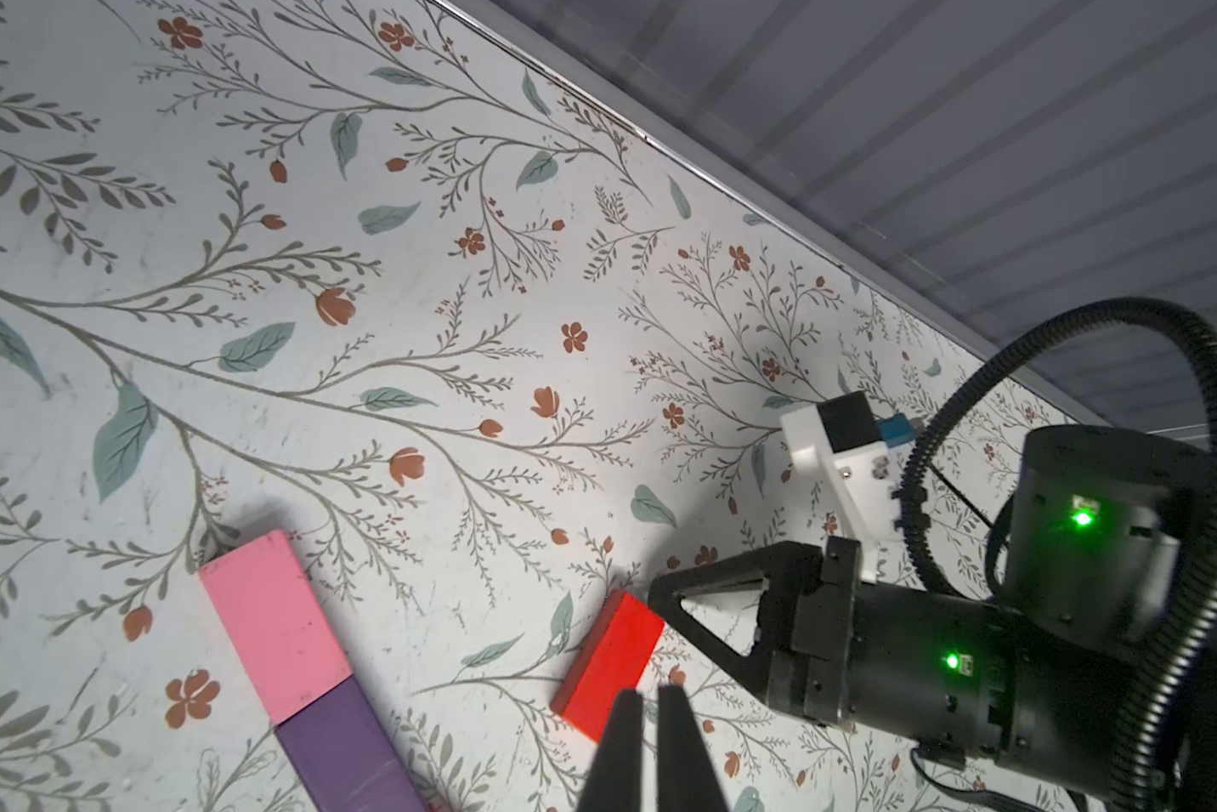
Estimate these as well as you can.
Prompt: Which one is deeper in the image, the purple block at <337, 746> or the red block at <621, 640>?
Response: red block

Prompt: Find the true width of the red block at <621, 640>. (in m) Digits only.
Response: 0.031

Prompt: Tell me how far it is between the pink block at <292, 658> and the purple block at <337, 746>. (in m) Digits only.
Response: 0.035

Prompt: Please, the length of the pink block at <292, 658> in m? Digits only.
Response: 0.058

